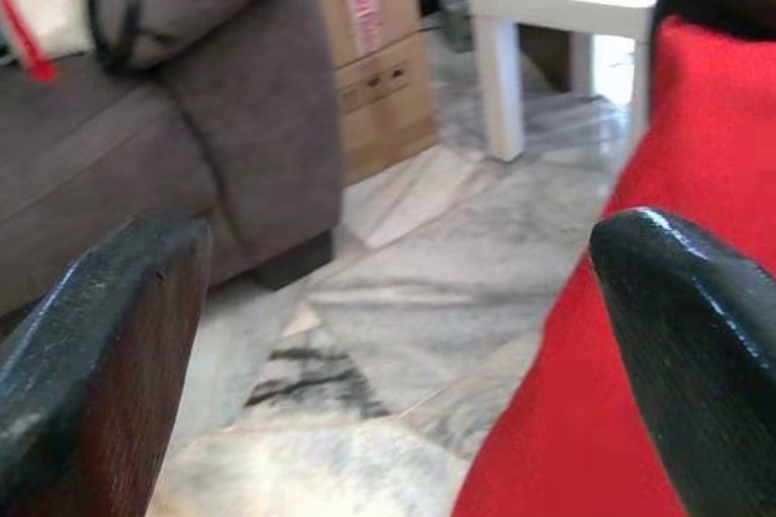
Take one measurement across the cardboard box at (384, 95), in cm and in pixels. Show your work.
True size ≈ 22.3 cm
Edge pixels: (379, 51), (392, 164)
Size in the image = √((392 - 379)² + (164 - 51)²) = 114 px
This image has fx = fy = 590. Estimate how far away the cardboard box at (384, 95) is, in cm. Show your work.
Distance from the camera = focal length × true size / size in the image = 590 × 22.3 / 114 = 115.4 cm
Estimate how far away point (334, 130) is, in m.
0.874
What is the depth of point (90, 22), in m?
0.756
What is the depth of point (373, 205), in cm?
109.8
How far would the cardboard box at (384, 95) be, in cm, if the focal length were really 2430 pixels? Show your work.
Distance from the camera = focal length × true size / size in the image = 2430 × 22.3 / 114 = 475.3 cm
